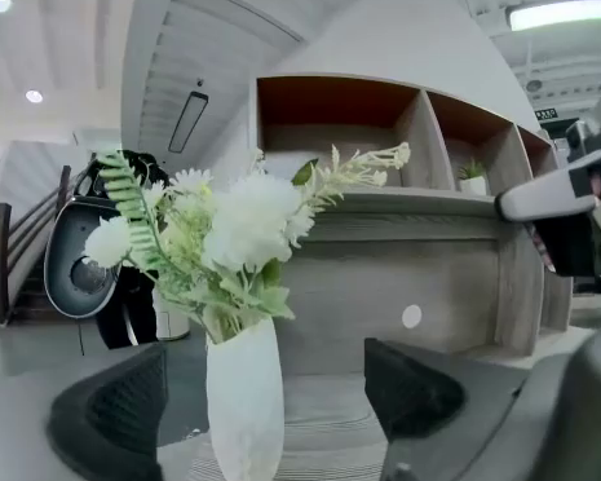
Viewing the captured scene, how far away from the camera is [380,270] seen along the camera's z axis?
0.398 m

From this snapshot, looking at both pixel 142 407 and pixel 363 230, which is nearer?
pixel 142 407

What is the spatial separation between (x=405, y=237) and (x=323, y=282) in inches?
7.85

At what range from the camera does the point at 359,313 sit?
38.6 centimetres

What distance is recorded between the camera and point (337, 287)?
1.267ft

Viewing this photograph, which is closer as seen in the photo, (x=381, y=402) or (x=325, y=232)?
(x=381, y=402)

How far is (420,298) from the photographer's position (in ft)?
1.320

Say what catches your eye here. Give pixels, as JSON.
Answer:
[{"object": "white vase", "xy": [244, 406]}]

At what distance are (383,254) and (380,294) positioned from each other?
0.083 metres

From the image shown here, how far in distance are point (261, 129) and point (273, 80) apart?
9.5 cm

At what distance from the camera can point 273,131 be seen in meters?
0.404

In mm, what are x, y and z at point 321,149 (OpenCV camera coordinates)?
(49, -199, 412)

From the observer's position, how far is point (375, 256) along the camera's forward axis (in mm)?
399

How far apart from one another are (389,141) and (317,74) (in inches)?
9.31

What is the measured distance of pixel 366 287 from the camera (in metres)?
0.392

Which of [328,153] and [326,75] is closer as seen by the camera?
[326,75]

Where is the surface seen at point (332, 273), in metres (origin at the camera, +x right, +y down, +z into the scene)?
(0.065, 0.065, 0.387)

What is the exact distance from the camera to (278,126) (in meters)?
0.406
